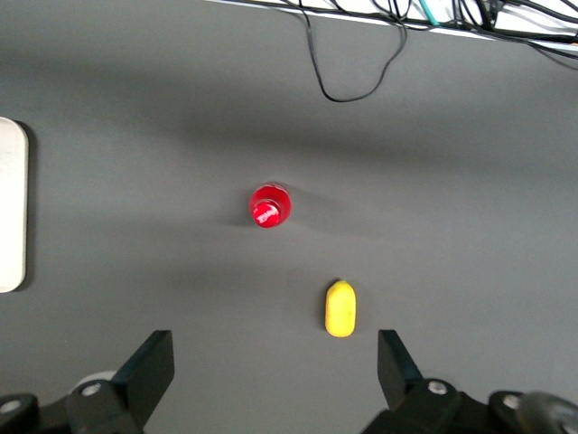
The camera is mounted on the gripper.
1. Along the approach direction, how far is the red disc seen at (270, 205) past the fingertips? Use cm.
Close to 21.0 cm.
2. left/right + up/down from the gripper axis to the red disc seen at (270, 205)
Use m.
The alignment correction needed for the red disc seen at (270, 205) in gripper coordinates is 0.015 m to the left and 0.039 m up.
